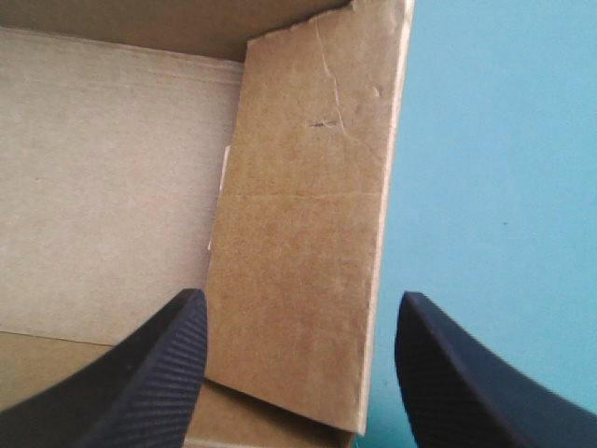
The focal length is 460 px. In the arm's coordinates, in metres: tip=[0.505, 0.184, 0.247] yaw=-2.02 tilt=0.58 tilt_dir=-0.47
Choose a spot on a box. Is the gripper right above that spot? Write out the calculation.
Box: at (125, 209)
Going straight down, the gripper lands at: (296, 315)
Error right in the image ~ -0.101 m
Error up in the image ~ 0.057 m
Image right, in the arm's axes = (cos(yaw), sin(yaw)) = (cos(-2.02), sin(-2.02)) = (-0.434, -0.901)
Image up, in the arm's axes = (-sin(yaw), cos(yaw)) = (0.901, -0.434)
Move = error right * image right + error up * image up = -0.101 * (-0.434, -0.901) + 0.057 * (0.901, -0.434) = (0.095, 0.066) m
Target = tip + move = (0.505, 0.184) + (0.095, 0.066) = (0.600, 0.250) m
Distance to move = sqrt(0.095**2 + 0.066**2) = 0.116 m
Lined up (within 0.02 m)? 0.116 >= 0.02, so no
